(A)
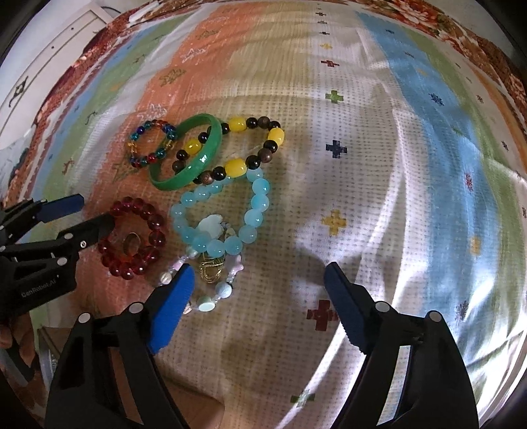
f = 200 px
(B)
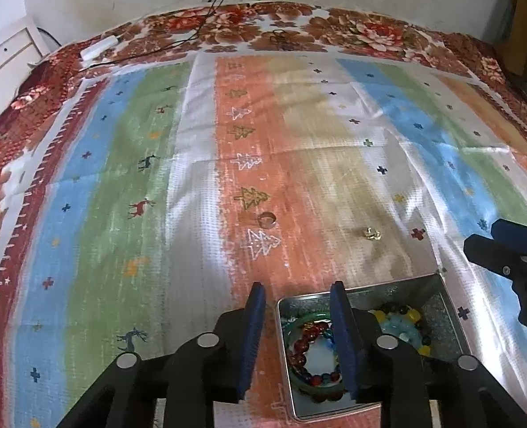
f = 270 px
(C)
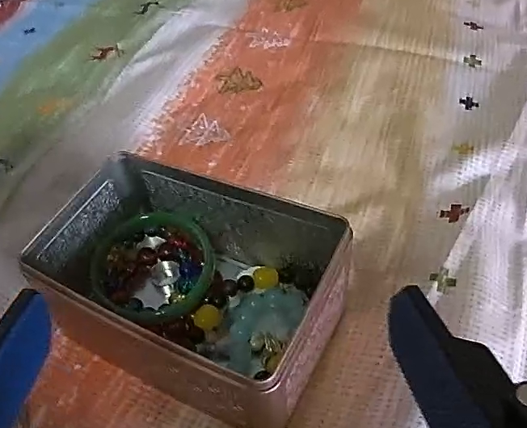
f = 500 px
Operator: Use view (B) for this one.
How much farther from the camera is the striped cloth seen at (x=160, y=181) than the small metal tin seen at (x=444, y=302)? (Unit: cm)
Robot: 16.5 cm
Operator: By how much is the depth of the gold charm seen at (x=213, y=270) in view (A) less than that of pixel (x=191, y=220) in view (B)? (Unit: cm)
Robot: 18.0 cm
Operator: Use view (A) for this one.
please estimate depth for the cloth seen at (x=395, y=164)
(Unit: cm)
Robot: 12.3 cm
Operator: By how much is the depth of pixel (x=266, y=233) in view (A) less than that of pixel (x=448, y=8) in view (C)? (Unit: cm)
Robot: 32.5 cm
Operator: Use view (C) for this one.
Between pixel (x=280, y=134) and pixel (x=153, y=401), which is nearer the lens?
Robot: Pixel (x=153, y=401)
